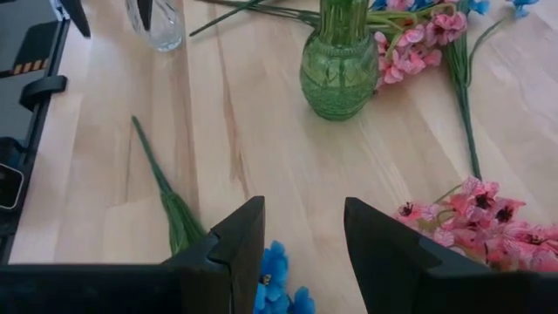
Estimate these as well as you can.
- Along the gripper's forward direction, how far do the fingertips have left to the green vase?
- The approach-axis offset between the TCP and the green vase is 14.3cm.
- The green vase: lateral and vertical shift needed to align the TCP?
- Before approaching the green vase, the arm must first move 3.8cm right and 3.9cm up.
